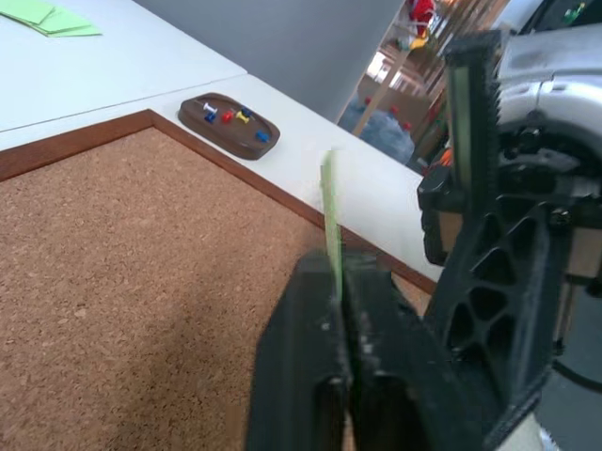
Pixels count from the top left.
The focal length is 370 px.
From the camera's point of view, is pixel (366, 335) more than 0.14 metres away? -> no
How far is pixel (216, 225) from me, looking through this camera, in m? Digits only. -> 0.230
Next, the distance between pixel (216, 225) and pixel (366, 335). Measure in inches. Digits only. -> 7.2
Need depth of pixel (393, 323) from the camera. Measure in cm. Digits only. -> 6.3
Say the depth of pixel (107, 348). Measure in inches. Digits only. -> 5.6
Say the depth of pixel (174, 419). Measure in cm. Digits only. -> 13.4
